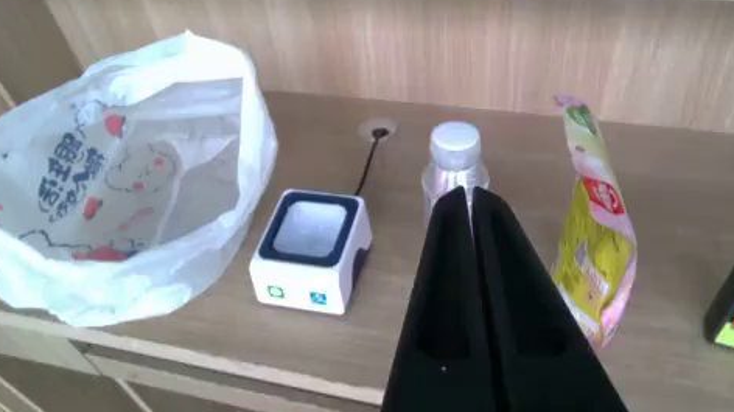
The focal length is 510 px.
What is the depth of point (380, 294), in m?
0.512
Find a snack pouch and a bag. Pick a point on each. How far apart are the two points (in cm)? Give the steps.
Snack pouch: at (597, 252), depth: about 38.6 cm
Bag: at (112, 176), depth: about 60.4 cm
Offset in the image plane: about 50.9 cm
Depth offset = 60.4 - 38.6 = 21.8 cm
Distance = sqrt(offset in the image plane^2 + depth offset^2) = sqrt(50.9^2 + 21.8^2) = 55.4 cm
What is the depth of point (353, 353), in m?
0.470
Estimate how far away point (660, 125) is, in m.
0.662
